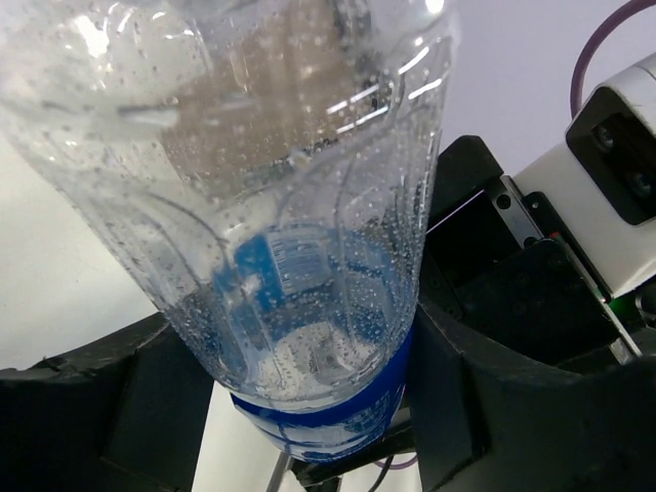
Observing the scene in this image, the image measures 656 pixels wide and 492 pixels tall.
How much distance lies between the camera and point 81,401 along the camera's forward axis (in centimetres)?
6.2

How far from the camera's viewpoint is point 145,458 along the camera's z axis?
3.29 inches

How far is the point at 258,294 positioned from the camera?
0.211ft

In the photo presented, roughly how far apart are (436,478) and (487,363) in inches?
1.53

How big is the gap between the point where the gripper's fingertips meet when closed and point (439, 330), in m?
0.060

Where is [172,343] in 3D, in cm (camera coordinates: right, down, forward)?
(-3.9, 2.4, 10.1)

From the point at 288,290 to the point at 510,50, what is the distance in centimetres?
64.6

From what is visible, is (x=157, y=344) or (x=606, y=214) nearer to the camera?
(x=157, y=344)

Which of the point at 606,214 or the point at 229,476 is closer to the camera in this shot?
the point at 606,214

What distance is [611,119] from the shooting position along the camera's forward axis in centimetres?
12.9

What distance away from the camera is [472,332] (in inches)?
3.87

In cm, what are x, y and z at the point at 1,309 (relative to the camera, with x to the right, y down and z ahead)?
(-21.8, 4.0, 26.5)

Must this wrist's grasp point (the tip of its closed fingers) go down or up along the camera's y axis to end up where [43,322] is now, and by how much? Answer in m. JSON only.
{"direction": "down", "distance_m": 0.035}

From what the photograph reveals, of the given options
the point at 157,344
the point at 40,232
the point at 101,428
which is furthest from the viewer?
the point at 40,232

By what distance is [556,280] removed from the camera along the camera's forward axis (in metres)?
0.145

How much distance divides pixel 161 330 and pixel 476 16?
0.637m

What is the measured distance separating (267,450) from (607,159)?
0.432m

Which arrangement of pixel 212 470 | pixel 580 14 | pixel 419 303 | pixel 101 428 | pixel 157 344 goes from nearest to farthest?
pixel 101 428 < pixel 157 344 < pixel 419 303 < pixel 212 470 < pixel 580 14

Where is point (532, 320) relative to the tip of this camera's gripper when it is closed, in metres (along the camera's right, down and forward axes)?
(0.083, 0.010, 0.001)

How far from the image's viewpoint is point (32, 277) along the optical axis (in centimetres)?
29.0

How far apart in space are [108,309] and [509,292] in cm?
31.3

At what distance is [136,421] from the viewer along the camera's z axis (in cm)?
8.0

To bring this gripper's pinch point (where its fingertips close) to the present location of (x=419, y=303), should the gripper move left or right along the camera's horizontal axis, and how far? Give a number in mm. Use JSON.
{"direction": "right", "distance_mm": 34}

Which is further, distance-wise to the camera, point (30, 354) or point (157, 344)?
point (30, 354)

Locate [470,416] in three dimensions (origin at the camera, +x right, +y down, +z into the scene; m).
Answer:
(0.027, 0.031, 0.074)

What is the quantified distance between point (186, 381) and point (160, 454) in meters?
0.020

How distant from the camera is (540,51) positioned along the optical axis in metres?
0.563
